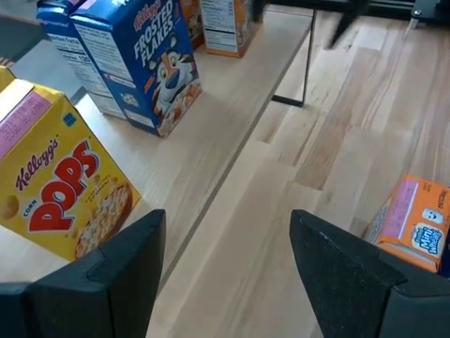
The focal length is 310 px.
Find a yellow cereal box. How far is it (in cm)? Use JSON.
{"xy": [26, 167], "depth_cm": 16.0}
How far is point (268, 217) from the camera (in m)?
0.39
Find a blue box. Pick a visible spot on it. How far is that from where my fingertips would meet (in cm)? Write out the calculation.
Where the fingertips would meet: at (232, 224), depth ≈ 11.0 cm
Blue box: at (132, 31), depth ≈ 20.9 cm
Ahead = object depth − fingertip depth = 20.9 − 11.0 = 9.9 cm
Right of the fingertips ≈ -6.0 cm
Down from the fingertips ≈ -11.6 cm
Total distance = √(ahead² + right² + down²) = √(9.9² + (-6.0)² + (-11.6)²) = 16.4 cm
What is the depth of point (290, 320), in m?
0.32
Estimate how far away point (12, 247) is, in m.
0.26
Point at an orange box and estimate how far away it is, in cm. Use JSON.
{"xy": [407, 231], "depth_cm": 22.6}
